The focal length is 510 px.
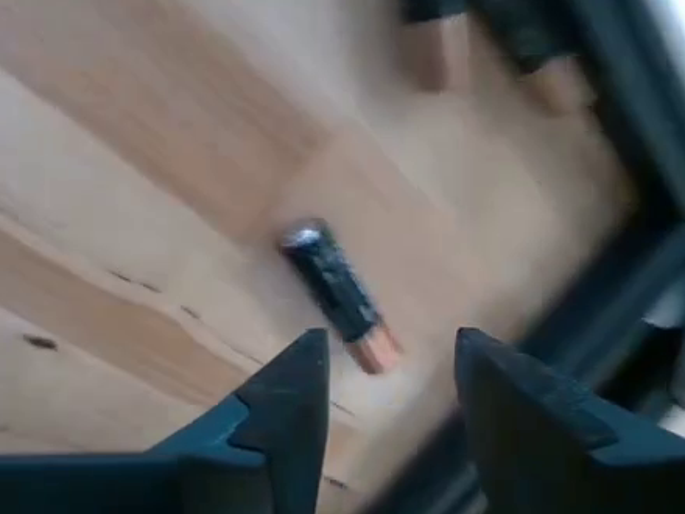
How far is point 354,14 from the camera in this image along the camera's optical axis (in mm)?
118

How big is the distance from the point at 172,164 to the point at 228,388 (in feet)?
0.210

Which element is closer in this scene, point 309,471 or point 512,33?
point 309,471

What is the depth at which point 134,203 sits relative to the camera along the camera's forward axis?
116 mm

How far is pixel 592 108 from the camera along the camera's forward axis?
0.147 metres

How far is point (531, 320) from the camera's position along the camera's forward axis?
174mm

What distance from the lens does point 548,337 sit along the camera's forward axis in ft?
0.557

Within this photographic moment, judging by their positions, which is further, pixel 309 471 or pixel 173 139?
pixel 173 139

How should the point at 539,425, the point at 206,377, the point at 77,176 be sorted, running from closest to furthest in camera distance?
the point at 539,425, the point at 77,176, the point at 206,377

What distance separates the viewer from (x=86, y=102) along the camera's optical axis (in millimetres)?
106

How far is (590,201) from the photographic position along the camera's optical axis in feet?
0.538

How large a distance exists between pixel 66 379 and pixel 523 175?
137mm

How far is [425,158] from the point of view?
13.8 centimetres

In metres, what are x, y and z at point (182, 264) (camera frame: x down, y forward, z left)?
(0.002, 0.125, 0.039)

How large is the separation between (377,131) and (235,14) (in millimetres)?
43

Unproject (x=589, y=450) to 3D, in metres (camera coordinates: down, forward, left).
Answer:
(0.023, 0.058, -0.029)

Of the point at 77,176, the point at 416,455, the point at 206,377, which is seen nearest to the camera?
the point at 77,176

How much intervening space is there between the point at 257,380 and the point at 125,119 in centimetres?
6.7

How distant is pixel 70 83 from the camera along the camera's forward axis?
10.4 cm

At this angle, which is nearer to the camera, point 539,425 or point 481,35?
point 539,425

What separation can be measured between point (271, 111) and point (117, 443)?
0.317 ft

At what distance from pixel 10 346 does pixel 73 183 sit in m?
0.042

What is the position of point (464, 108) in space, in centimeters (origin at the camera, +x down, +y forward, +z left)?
(-4.0, 13.6, -3.3)
